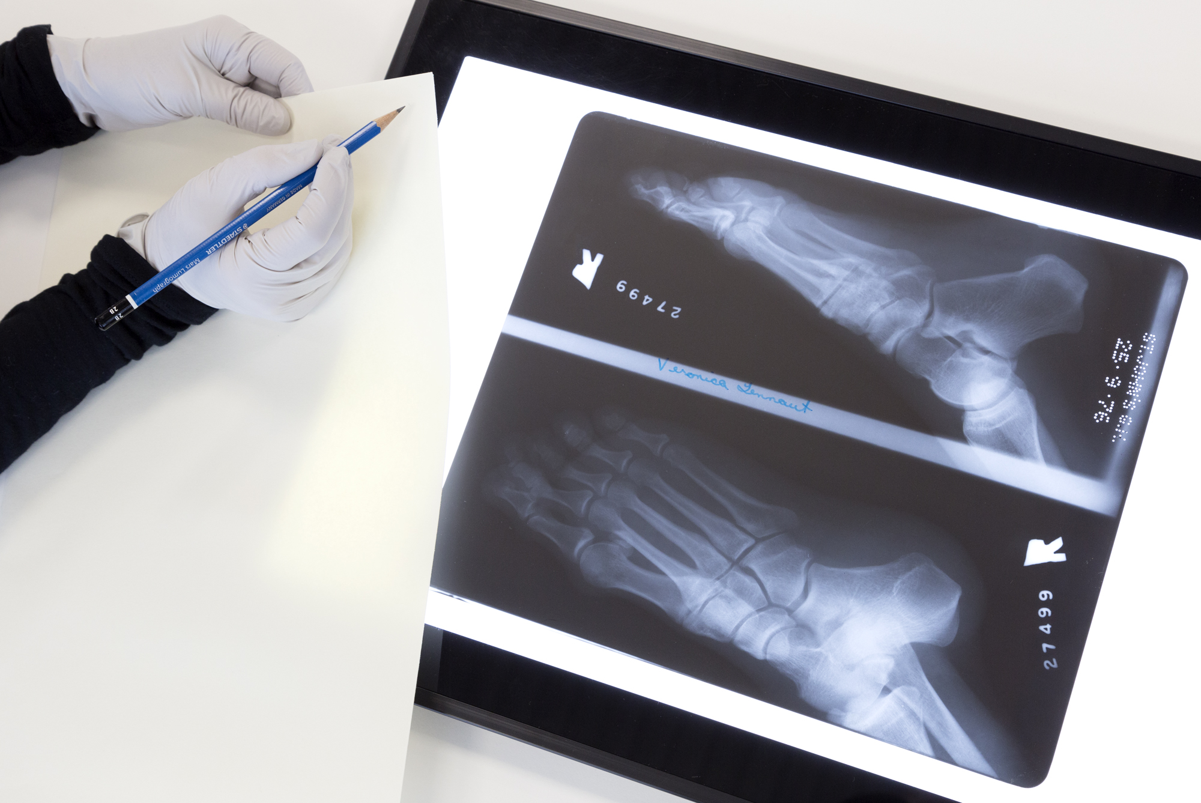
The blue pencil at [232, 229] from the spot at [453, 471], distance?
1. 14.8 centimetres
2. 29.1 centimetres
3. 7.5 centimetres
1.
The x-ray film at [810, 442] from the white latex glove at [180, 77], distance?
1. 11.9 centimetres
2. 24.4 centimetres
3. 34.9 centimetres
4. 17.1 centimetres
3.
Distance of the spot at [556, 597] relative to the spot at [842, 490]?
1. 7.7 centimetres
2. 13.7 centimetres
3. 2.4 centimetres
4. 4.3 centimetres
2.
